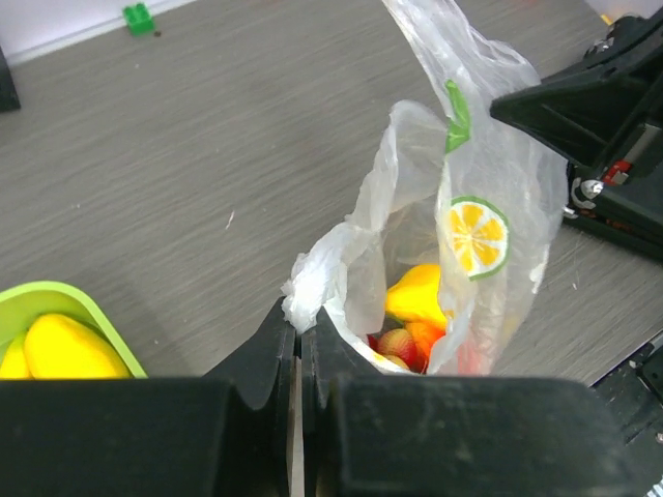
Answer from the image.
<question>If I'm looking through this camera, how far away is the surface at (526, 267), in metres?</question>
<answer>Maybe 0.337 metres.</answer>
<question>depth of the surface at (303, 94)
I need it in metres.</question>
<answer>The depth is 0.598 metres.</answer>
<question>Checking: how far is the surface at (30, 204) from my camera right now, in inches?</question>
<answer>Close to 19.3 inches.</answer>
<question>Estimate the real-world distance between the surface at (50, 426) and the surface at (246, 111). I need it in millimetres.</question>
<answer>roughly 586 millimetres</answer>
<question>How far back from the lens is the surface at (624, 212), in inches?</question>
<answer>Roughly 20.6 inches.</answer>
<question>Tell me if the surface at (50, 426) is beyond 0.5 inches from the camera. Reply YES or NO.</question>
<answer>YES</answer>
